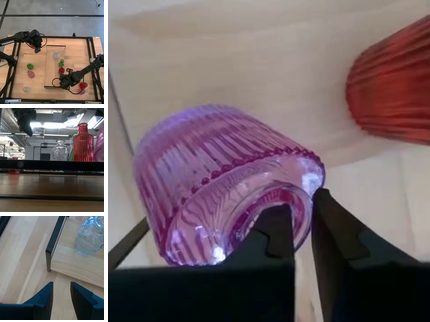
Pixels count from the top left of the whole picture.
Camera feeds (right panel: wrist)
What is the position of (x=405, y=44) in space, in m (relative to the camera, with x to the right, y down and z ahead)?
(0.055, -0.046, 0.115)

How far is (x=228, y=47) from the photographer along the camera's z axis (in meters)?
0.160

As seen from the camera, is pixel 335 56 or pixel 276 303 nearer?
pixel 276 303

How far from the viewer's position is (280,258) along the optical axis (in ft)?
0.202

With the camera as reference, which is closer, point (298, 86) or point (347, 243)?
point (347, 243)

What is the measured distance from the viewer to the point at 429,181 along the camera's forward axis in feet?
0.744

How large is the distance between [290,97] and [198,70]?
5.4 cm

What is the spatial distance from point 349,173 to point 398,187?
0.135 ft

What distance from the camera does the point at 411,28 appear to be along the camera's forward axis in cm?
11.9

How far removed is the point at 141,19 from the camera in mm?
154

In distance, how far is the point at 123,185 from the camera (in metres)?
0.209

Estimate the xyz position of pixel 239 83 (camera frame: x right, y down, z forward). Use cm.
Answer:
(-1.6, -4.4, 16.3)

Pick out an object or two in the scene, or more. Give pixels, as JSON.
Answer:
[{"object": "ribbed pink vase", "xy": [216, 179]}]

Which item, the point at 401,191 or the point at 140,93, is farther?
the point at 401,191

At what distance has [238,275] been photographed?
0.118ft

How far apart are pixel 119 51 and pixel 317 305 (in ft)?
0.752

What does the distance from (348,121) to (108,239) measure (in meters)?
0.191

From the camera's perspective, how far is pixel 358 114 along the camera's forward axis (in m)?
0.157
